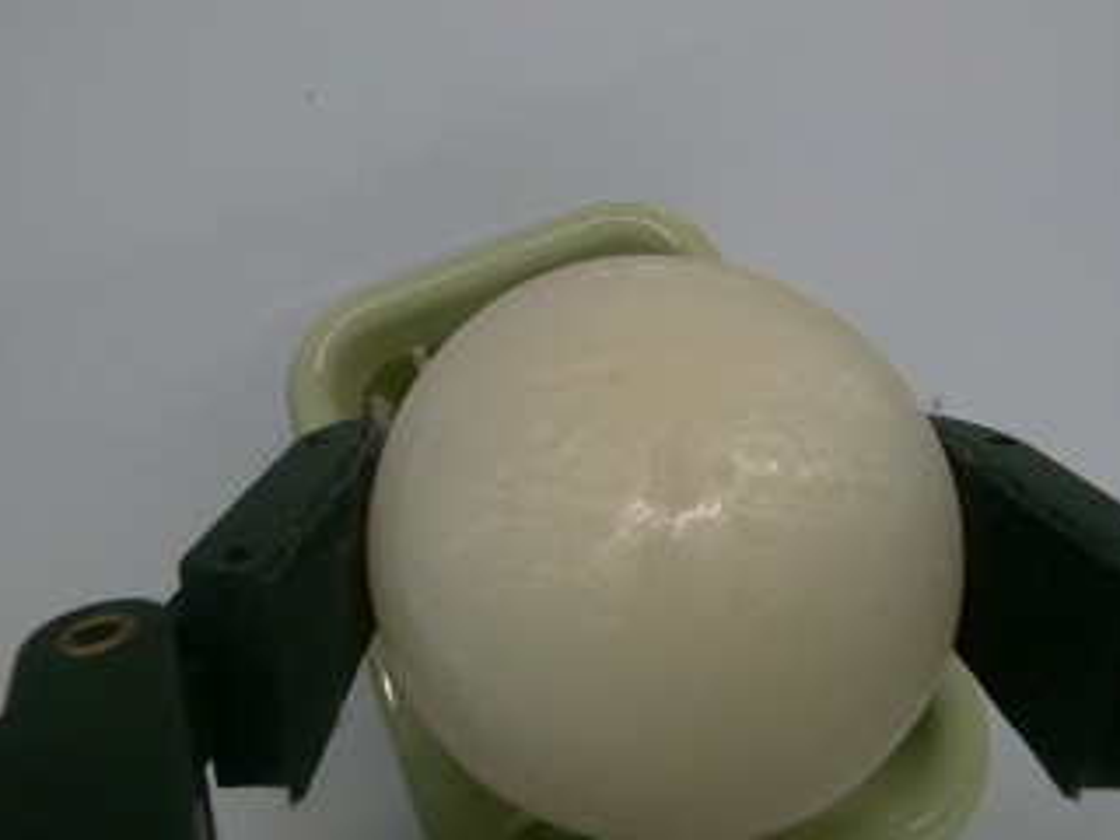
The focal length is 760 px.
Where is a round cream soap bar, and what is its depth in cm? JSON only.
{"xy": [666, 551], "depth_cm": 7.1}
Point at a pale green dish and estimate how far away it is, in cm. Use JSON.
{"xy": [372, 341], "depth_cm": 14.3}
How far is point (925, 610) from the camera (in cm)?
7.6
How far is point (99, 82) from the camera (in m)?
0.21
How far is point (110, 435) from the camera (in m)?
0.17
